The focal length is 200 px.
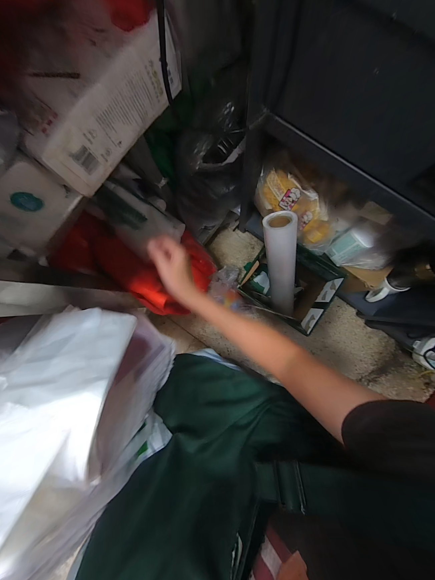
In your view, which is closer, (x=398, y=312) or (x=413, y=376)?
(x=398, y=312)

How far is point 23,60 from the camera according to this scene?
0.261 meters

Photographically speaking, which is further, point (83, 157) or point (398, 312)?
point (398, 312)

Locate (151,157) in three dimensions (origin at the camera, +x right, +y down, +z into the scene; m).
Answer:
(-0.152, -0.304, 0.458)

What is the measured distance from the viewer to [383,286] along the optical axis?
22.30 inches

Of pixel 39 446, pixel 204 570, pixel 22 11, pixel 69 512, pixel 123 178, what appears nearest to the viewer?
pixel 39 446

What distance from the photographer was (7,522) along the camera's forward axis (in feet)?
0.460

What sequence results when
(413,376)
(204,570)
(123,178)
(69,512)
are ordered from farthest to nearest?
(413,376) > (123,178) > (204,570) > (69,512)

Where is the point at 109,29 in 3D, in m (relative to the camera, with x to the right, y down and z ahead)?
(-0.138, -0.335, 0.256)

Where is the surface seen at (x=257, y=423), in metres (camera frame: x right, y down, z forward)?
(0.085, 0.285, 0.423)

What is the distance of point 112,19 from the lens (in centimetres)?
25.5

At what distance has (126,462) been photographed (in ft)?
1.015

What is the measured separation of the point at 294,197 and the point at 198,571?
0.687m

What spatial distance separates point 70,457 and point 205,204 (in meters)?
0.540

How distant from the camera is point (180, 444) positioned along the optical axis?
1.395ft

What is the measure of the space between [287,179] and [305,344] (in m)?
0.563

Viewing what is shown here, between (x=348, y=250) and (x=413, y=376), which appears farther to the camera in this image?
(x=413, y=376)

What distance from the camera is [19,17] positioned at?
257 mm

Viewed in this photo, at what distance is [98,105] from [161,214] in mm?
298

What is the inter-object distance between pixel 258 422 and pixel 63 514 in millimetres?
341

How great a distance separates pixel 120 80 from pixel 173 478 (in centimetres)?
66.8

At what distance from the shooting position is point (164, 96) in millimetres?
319

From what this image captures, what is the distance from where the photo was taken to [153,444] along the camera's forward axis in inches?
16.51
